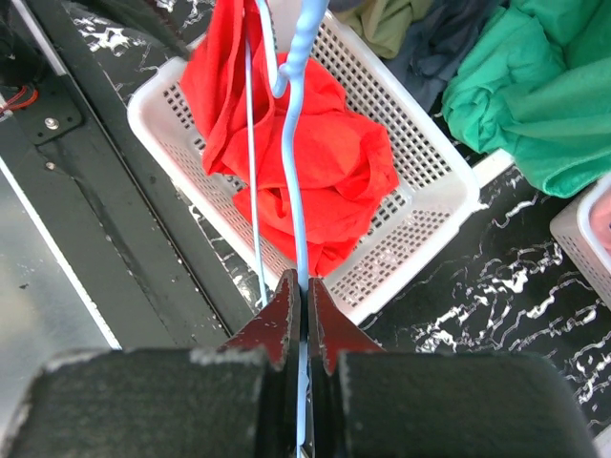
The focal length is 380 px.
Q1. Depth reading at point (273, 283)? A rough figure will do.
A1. 40 centimetres

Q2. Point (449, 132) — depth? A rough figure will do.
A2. 55 centimetres

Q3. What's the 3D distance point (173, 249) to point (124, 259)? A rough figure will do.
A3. 6 centimetres

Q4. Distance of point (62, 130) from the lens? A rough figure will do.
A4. 47 centimetres

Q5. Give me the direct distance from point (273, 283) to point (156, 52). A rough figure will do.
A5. 36 centimetres

